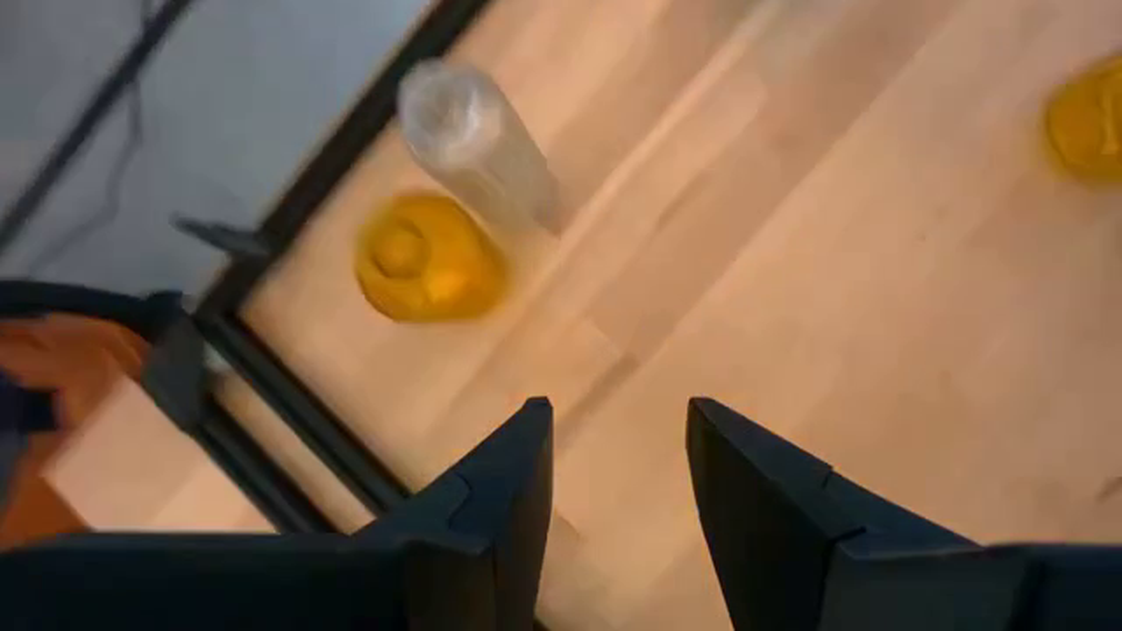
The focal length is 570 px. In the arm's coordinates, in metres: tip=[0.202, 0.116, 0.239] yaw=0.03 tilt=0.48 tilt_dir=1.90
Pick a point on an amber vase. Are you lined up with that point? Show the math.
Amber vase: at (430, 260)
Spot straight below the gripper: (646, 394)
Error right in the image ~ -0.105 m
Error up in the image ~ 0.070 m
Image right, in the arm's axes = (cos(yaw), sin(yaw)) = (cos(0.03), sin(0.03)) = (1.000, 0.030)
Image up, in the arm's axes = (-sin(yaw), cos(yaw)) = (-0.030, 1.000)
Move = error right * image right + error up * image up = -0.105 * (1.000, 0.030) + 0.070 * (-0.030, 1.000) = (-0.107, 0.067) m
Target = tip + move = (0.202, 0.116) + (-0.107, 0.067) = (0.095, 0.183) m
Length of the move = sqrt((-0.107)**2 + 0.067**2) = 0.126 m
Lined up (within 0.02 m)? 0.126 >= 0.02, so no
